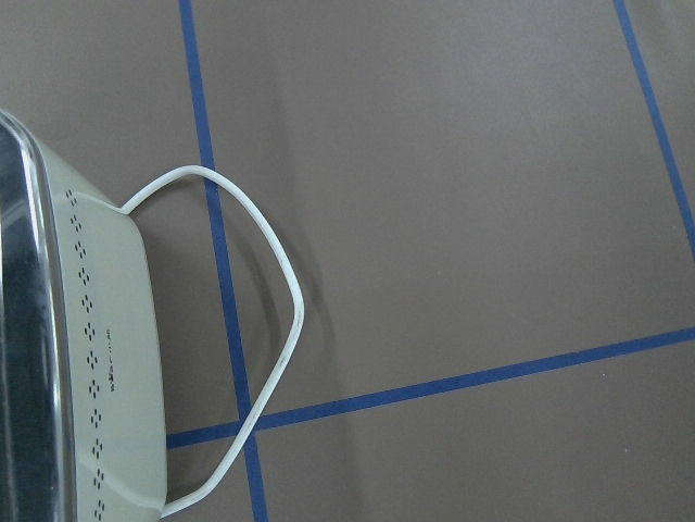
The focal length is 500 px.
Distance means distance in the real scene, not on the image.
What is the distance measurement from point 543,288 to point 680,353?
13.0 centimetres

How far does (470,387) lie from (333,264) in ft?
0.487

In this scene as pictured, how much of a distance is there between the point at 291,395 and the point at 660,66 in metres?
0.454

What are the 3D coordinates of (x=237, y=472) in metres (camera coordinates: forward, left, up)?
(0.379, 0.083, -0.157)

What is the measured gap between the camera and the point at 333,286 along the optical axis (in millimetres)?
411

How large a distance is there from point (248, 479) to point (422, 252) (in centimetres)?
22.4

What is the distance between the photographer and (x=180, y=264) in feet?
1.321

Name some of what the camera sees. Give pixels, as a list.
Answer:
- white cord (298,314)

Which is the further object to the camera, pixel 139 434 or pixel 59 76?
pixel 59 76

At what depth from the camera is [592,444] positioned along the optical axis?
0.406 meters

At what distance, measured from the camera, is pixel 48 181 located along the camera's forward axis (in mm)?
230

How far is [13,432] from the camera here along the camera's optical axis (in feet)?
0.659

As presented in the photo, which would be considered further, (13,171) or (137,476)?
(137,476)

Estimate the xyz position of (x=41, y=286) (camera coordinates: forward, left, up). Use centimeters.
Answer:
(21.4, 13.0, -1.0)

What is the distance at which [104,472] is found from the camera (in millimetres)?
242

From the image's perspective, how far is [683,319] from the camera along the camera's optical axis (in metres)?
0.432

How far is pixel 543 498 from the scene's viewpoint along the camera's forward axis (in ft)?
1.297

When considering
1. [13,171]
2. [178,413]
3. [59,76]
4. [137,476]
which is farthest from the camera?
[59,76]
